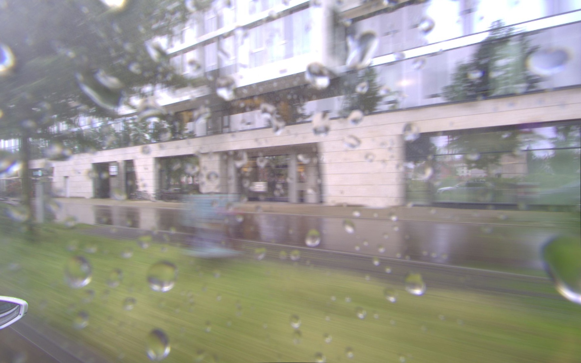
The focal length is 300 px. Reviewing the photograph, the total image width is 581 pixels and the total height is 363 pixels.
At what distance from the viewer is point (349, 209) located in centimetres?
1535

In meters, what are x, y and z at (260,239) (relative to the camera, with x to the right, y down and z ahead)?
(-0.82, 1.38, 8.12)

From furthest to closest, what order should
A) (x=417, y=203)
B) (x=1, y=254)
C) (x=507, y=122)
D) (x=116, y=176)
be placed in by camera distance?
1. (x=116, y=176)
2. (x=417, y=203)
3. (x=507, y=122)
4. (x=1, y=254)

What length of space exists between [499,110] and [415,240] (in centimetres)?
884

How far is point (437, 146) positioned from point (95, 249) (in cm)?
1444

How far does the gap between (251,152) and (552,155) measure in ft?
57.4

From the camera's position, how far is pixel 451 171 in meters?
14.1

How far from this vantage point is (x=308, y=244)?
20171 millimetres

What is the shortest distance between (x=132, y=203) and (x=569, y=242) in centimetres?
2288

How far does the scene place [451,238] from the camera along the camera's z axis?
782 centimetres

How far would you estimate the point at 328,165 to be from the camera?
1702 centimetres

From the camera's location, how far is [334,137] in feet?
55.1

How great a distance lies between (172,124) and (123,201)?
27.6 feet

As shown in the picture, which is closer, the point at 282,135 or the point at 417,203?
the point at 417,203

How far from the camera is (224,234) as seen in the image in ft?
14.4

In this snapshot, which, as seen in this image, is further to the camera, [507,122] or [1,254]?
[507,122]

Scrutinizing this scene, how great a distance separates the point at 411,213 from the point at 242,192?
14.5 m

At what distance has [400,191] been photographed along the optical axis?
15.0m

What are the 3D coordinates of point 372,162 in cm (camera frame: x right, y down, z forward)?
(430, -126, 1566)

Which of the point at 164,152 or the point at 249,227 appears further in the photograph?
the point at 164,152

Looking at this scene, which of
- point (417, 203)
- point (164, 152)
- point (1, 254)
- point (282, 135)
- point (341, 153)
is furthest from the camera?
point (164, 152)

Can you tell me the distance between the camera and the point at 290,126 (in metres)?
18.4

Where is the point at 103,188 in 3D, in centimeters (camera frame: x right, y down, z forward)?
(-2236, 9, 3550)
